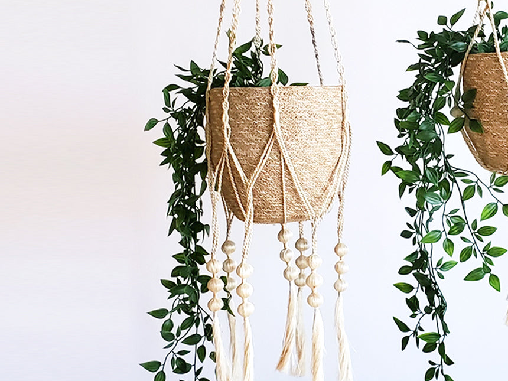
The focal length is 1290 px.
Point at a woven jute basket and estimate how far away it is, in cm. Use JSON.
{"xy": [300, 141], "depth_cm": 158.3}
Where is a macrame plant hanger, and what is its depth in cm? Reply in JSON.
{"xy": [273, 127], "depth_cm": 157.2}
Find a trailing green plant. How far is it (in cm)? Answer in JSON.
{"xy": [442, 186], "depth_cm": 174.2}
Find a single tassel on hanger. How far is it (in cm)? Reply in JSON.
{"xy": [248, 339], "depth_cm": 161.4}
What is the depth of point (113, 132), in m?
2.186
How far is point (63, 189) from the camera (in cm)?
218.5
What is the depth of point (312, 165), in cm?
159.9
